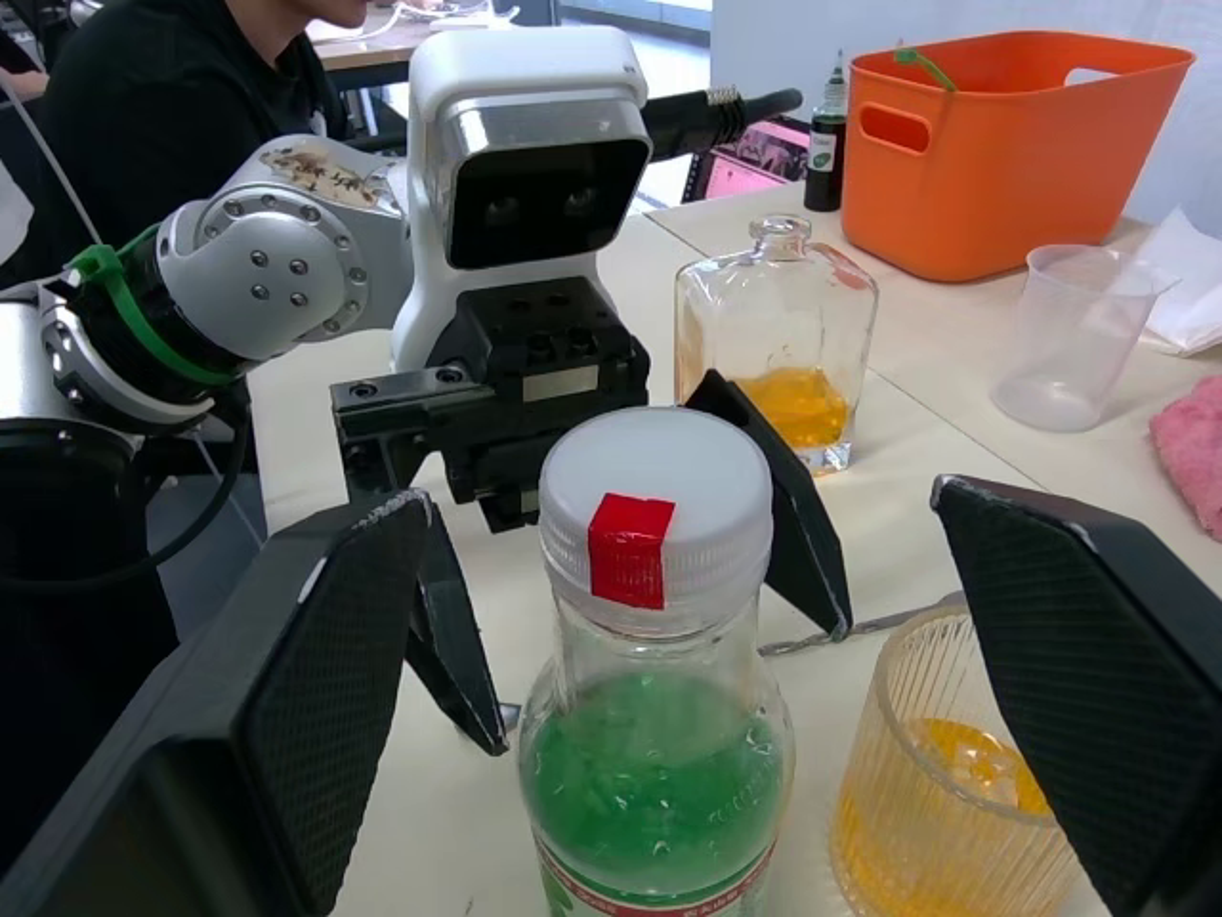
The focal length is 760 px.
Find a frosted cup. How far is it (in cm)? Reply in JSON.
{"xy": [1060, 335], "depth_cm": 42.7}
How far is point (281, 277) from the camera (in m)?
0.243
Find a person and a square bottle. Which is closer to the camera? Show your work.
Person: at (191, 77), depth ~ 82.4 cm
Square bottle: at (779, 363), depth ~ 38.0 cm
Comparison: 38.0 < 82.4
Closer: square bottle
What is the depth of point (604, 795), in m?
0.146
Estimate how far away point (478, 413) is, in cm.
17.5
